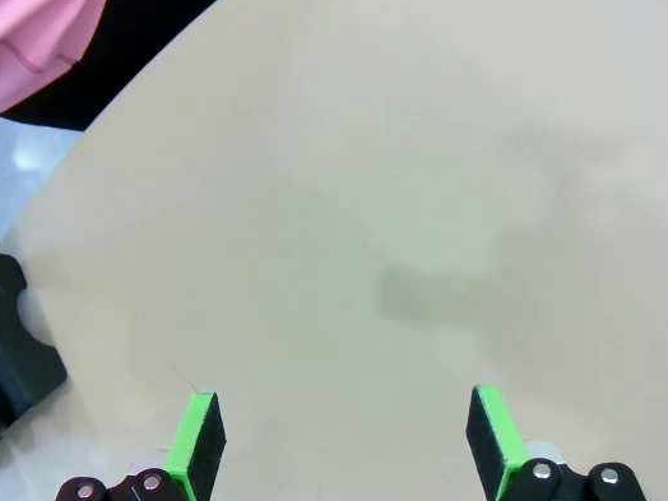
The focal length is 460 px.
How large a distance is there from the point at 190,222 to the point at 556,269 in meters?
0.29

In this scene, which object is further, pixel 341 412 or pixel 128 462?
pixel 128 462

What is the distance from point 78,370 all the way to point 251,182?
284 millimetres

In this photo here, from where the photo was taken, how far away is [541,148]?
0.29m

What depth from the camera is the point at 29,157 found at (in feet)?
5.62

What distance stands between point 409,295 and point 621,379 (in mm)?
167

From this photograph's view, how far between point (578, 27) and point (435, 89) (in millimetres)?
120

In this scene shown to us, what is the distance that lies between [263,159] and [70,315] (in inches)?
10.73

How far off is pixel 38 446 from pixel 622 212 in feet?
2.18

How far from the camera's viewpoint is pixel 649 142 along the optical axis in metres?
0.26

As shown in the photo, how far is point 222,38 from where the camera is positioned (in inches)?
14.41

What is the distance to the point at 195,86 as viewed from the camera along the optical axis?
37.4 centimetres

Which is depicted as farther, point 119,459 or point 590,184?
point 119,459

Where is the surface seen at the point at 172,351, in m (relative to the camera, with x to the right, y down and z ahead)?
(-0.143, 0.088, 0.387)

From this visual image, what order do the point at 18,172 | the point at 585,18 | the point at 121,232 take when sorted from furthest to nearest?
the point at 18,172
the point at 121,232
the point at 585,18

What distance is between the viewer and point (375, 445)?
331 mm

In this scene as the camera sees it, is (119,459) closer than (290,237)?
No

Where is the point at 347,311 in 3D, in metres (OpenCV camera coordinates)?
(0.010, 0.045, 0.336)

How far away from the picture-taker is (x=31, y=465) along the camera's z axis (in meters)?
0.48

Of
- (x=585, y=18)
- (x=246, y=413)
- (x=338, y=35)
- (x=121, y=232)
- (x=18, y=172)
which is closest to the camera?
(x=585, y=18)

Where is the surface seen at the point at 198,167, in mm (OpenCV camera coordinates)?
(-114, -70, 374)

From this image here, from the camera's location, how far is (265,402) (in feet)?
1.18

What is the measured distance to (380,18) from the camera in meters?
0.32
